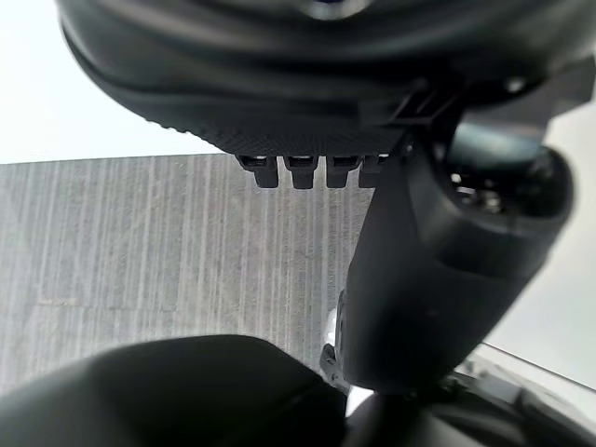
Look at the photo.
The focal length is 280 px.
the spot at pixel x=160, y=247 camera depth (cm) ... 71.6
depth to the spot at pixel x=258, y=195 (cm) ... 70.4
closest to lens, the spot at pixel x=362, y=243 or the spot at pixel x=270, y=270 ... spot at pixel x=362, y=243
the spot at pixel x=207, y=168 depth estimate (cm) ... 73.0
